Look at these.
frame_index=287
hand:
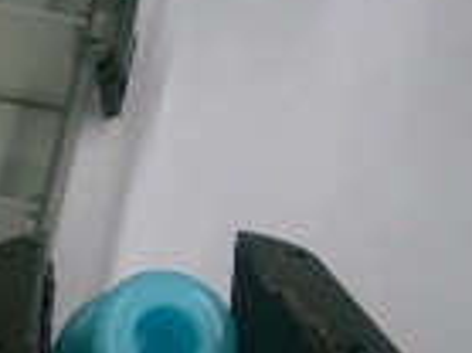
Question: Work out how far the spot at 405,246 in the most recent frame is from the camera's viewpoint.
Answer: About 9 inches.

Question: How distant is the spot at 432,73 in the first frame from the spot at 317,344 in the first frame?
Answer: About 7 inches.

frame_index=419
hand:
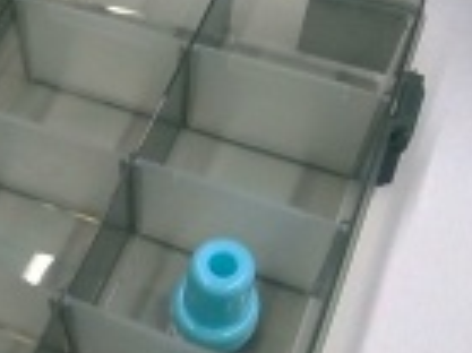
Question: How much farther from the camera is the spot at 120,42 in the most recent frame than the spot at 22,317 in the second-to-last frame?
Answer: 7 inches.

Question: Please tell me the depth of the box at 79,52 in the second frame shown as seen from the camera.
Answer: About 10 inches.

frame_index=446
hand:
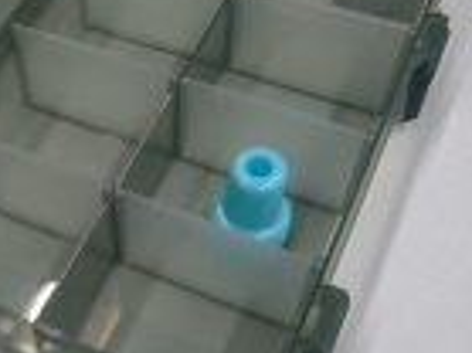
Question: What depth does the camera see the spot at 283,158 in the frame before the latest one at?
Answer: About 11 inches.

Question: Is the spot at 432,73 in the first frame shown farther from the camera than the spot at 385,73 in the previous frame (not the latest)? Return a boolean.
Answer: False

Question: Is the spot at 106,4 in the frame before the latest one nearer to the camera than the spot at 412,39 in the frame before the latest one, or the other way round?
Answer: The spot at 412,39 in the frame before the latest one.

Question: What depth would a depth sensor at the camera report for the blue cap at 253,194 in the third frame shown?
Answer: About 9 inches.

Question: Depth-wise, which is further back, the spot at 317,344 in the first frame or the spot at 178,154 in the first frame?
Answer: The spot at 178,154 in the first frame.

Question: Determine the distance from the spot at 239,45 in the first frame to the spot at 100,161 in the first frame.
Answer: About 2 inches.

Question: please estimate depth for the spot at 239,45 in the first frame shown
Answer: About 9 inches.

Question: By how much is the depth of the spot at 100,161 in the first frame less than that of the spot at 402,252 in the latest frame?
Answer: 2 inches.

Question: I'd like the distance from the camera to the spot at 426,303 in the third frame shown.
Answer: About 10 inches.

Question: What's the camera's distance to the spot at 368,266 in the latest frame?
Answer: About 10 inches.

